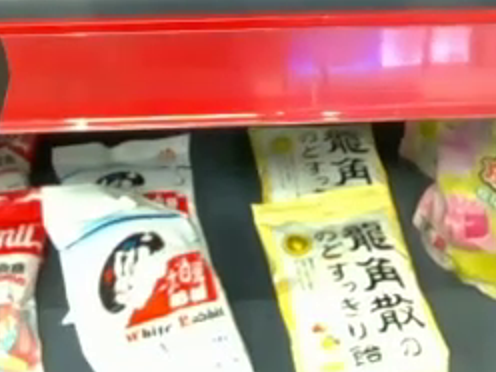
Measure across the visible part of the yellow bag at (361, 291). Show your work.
Real size: about 11.6 cm
Edges: (283, 312), (414, 278)
Size in pixels = sqrt((414 - 283)^2 + (312 - 278)^2) = 135 px
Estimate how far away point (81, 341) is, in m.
0.509
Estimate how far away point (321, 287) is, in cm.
54.1
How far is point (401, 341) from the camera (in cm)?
51.4
